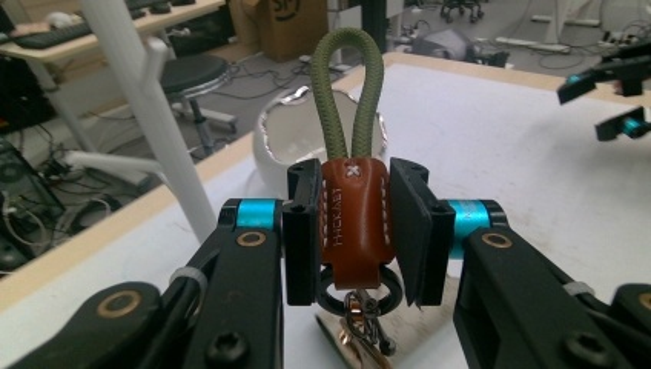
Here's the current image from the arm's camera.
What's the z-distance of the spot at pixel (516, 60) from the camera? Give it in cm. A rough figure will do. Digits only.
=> 243
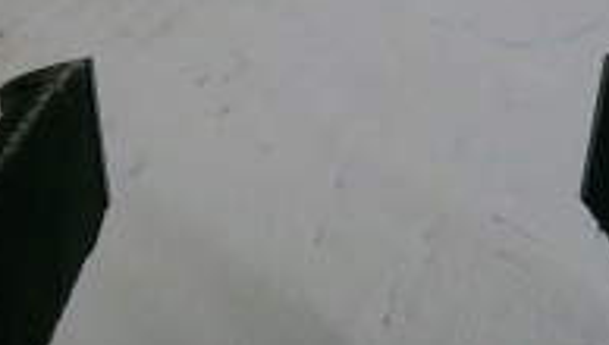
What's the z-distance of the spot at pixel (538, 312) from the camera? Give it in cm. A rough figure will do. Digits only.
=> 16
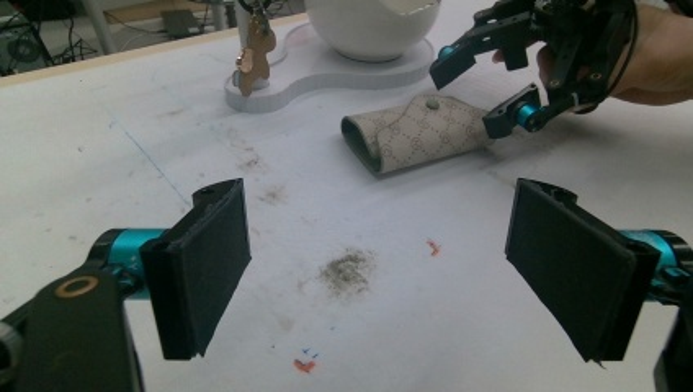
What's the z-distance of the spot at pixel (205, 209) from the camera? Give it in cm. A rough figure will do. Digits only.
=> 8
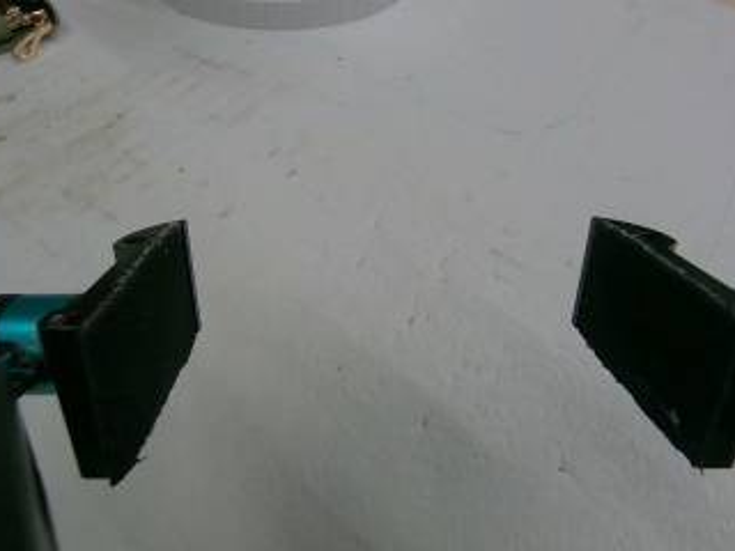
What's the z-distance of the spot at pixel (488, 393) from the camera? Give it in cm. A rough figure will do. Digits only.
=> 14
